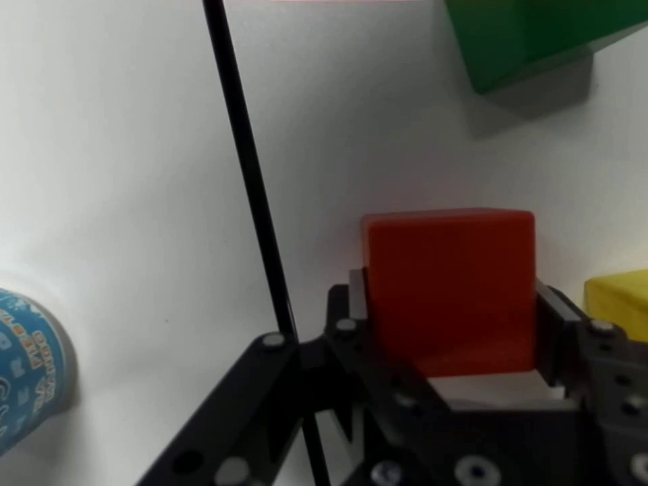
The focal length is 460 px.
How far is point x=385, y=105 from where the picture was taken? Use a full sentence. Relative to the camera, point x=385, y=105 sits at a depth of 17.7 cm.
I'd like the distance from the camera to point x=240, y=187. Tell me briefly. The depth at point x=240, y=187 is 18.4 cm.
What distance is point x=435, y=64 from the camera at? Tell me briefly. Looking through the camera, point x=435, y=64 is about 17.5 cm away.
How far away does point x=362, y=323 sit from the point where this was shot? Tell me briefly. Point x=362, y=323 appears at a camera distance of 12.8 cm.
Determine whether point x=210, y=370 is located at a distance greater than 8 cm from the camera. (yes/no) Yes
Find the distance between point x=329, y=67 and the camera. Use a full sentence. In this image, the depth of point x=329, y=67 is roughly 17.6 cm.
